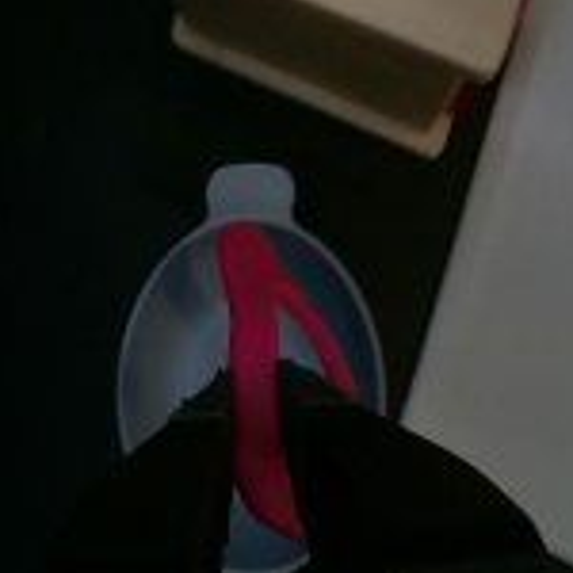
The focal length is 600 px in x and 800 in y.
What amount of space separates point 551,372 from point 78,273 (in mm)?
262

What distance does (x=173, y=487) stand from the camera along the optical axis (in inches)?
3.51

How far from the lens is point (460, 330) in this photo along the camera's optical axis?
1.057 ft

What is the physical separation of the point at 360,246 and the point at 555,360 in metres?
0.109

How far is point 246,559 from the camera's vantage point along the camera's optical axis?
0.919 ft

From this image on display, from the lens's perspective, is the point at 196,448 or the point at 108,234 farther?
the point at 108,234

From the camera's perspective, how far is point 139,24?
0.350m

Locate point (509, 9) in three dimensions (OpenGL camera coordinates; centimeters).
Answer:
(8.0, 7.5, -22.3)

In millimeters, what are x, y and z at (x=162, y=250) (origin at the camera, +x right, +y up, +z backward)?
(-72, 16, -341)

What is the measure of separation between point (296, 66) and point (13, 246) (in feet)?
0.603

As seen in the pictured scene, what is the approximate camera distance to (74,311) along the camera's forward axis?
0.341 meters

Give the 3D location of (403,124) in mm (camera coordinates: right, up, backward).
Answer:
(61, 64, -321)

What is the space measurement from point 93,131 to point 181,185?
59 mm

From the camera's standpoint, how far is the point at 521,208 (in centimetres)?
32.4

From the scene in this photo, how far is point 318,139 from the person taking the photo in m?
0.340

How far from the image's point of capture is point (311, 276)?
302 millimetres

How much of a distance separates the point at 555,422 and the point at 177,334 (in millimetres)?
198

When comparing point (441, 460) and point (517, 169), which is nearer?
point (441, 460)

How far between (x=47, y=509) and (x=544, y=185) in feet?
1.001

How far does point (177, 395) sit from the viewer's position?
1.056 feet
